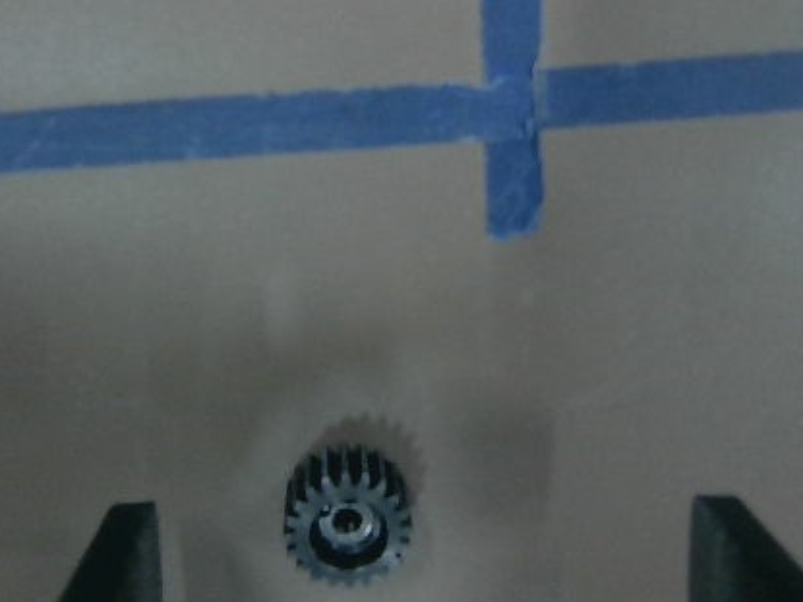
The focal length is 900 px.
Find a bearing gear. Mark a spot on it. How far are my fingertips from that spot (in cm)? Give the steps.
Where the fingertips would meet: pixel (419, 521), depth ≈ 16.0 cm
Bearing gear: pixel (347, 500), depth ≈ 15.5 cm
Ahead = object depth - fingertip depth = 15.5 - 16.0 = -0.5 cm
Right of the fingertips ≈ -1.3 cm
Down from the fingertips ≈ -0.6 cm
Distance = √(ahead² + right² + down²) = √((-0.5)² + (-1.3)² + (-0.6)²) = 1.5 cm
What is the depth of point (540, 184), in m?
0.152
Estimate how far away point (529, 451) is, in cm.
16.2
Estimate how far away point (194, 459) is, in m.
0.159
